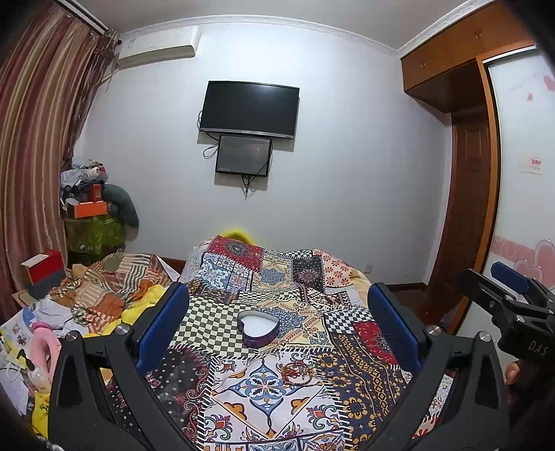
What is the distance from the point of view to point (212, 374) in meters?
0.296

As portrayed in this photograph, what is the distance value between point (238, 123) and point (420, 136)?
5.667 feet

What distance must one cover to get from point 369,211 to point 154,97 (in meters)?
2.146

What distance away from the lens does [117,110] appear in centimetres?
134.6

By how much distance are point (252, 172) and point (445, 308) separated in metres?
2.136

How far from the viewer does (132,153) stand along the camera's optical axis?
4.763 feet

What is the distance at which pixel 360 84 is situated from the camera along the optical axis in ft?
4.941

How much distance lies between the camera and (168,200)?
5.159 feet

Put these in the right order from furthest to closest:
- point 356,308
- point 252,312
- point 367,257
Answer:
point 367,257
point 356,308
point 252,312

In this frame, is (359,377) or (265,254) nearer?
(359,377)

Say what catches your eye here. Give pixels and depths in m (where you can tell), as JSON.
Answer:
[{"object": "TV", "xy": [249, 109], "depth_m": 1.426}, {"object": "purple heart-shaped box", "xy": [259, 328], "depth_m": 0.440}, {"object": "striped curtain", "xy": [31, 156]}, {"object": "patchwork bedspread", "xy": [263, 284], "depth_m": 0.809}, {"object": "orange box", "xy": [90, 210]}, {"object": "small reddish bracelet", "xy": [296, 371]}]

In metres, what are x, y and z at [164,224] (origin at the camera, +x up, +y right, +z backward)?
(-0.009, -0.952, -1.610)

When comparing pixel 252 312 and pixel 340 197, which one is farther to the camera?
pixel 340 197

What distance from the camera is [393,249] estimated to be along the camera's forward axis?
73.06 inches

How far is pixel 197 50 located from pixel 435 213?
2.820 m

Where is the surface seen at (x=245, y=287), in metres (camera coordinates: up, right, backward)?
(-0.232, -0.121, -0.749)

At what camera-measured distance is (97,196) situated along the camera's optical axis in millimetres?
1121

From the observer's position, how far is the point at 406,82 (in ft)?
4.792
